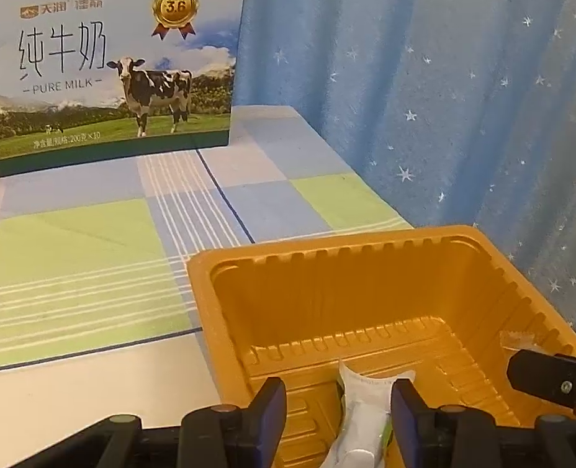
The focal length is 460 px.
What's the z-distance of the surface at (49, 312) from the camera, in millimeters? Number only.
297

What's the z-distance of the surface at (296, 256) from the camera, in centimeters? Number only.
28.2

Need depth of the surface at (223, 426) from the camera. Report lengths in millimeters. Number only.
94

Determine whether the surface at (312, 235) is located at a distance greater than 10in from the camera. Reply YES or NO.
YES

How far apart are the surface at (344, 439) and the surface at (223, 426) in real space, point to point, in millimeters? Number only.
144

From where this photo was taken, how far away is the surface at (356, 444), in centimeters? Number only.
21.3

